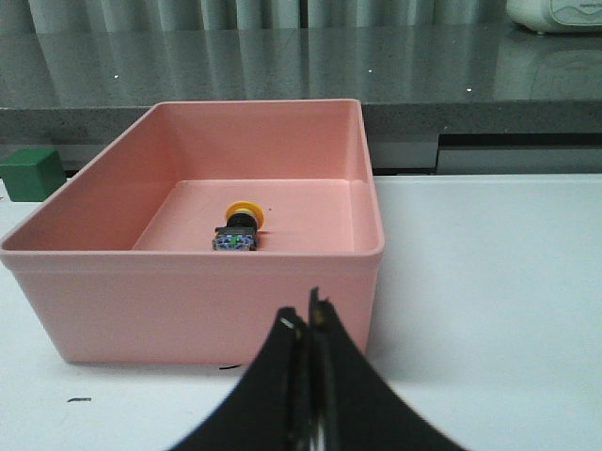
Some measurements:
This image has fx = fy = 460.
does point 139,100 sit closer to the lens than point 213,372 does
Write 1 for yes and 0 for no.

0

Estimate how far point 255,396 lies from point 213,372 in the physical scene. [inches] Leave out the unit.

10.4

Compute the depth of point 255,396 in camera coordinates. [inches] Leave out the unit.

3.0

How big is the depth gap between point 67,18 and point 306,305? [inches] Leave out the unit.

33.6

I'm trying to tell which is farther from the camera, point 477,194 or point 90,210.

point 477,194

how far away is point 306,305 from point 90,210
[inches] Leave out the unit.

8.3

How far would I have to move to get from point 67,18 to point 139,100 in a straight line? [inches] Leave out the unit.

29.1

